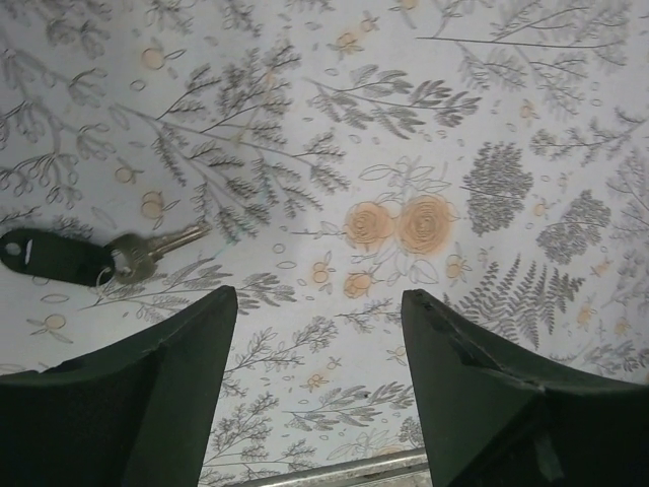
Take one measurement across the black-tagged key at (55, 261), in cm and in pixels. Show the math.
Real span: about 2.1 cm
Endpoints: (52, 278), (60, 236)
Span in pixels = sqrt((60 - 52)^2 + (278 - 236)^2) = 43 px
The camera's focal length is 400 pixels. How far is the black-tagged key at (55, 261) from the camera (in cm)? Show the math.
Distance from the camera = focal length * real span / span in pixels = 400 * 2.1 / 43 = 19.5 cm
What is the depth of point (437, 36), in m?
0.220
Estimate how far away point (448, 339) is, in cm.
9.8
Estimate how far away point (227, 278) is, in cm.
21.8
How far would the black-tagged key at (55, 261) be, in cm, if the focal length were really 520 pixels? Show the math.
Distance from the camera = focal length * real span / span in pixels = 520 * 2.1 / 43 = 25.4 cm
